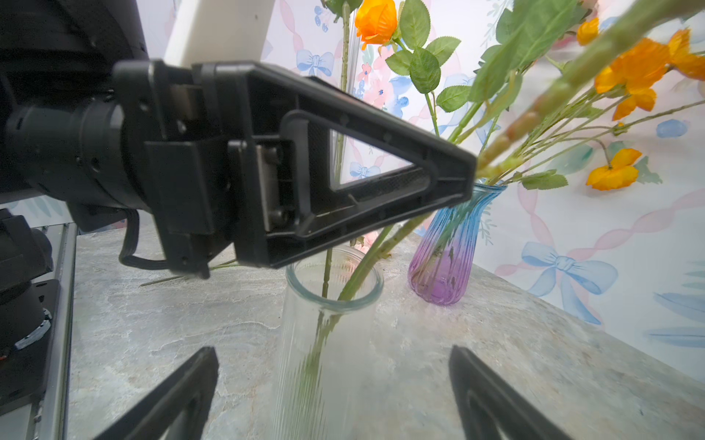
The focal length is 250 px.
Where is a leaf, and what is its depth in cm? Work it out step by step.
Pixel: (424, 69)
Edge pixels: (410, 73), (439, 67)
Size in pixels = √((439 − 410)² + (73 − 67)²) = 30 px
Actual size ≈ 4.1 cm
Depth = focal length × actual size ÷ size in pixels = 250 × 4.1 ÷ 30 = 34.2 cm
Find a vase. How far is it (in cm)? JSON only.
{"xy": [441, 261], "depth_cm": 44.2}
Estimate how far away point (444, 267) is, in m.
0.440
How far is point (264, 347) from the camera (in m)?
0.336
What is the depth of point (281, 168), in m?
0.088
